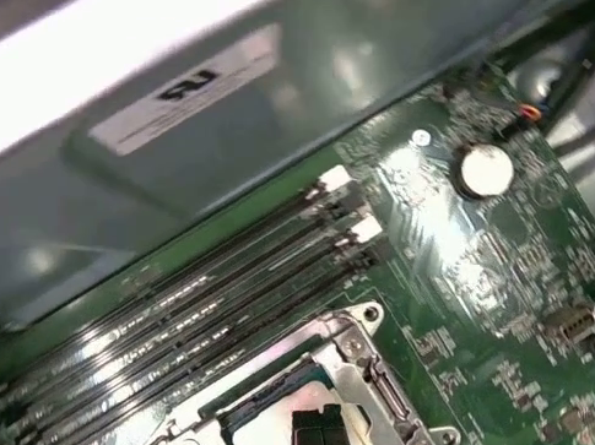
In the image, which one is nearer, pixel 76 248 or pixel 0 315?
pixel 76 248

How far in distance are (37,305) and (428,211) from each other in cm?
14.9

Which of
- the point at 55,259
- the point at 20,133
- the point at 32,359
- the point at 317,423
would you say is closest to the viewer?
the point at 20,133

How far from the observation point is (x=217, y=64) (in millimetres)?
70

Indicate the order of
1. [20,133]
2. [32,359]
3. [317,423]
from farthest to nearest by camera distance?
[32,359]
[317,423]
[20,133]

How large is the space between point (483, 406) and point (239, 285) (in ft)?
0.341

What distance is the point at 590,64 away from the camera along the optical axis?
0.204 meters

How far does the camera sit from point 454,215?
189mm

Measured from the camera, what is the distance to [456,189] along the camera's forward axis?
190 millimetres

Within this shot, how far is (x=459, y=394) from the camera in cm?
18.3

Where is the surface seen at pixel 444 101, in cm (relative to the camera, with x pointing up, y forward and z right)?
(4.7, 19.2, 5.7)

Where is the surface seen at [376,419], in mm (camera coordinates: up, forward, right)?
(-71, 173, 28)

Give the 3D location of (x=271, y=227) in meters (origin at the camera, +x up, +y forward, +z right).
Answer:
(-0.002, 0.180, -0.010)

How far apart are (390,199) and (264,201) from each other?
0.048 m

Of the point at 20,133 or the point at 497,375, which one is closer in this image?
the point at 20,133

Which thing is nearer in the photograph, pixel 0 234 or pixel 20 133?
pixel 20 133

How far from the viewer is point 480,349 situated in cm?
18.5

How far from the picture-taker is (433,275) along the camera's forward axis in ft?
0.611

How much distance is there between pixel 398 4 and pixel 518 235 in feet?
0.414

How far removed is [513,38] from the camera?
0.212m

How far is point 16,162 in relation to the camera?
0.064 metres

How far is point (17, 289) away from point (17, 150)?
87 millimetres

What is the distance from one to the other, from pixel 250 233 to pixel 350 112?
0.056 m
